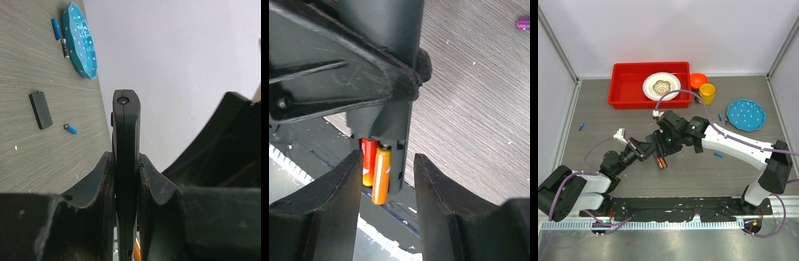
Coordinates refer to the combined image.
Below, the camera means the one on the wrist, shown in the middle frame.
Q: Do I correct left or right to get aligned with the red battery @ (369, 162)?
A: Left.
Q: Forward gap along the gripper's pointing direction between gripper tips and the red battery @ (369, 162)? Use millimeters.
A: Roughly 7 millimeters.
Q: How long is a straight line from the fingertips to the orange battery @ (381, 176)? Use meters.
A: Roughly 0.02 meters.
